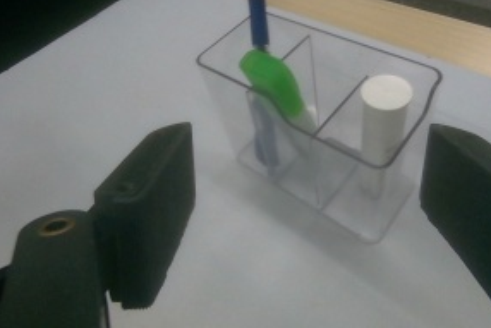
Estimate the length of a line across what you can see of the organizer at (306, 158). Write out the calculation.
True size ≈ 11.2 cm
Edge pixels: (284, 189), (337, 35)
Size in pixels = √((337 − 284)² + (189 − 35)²) = 163 px
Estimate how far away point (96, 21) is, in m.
0.487
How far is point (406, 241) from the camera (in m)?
0.237
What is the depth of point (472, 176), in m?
0.080
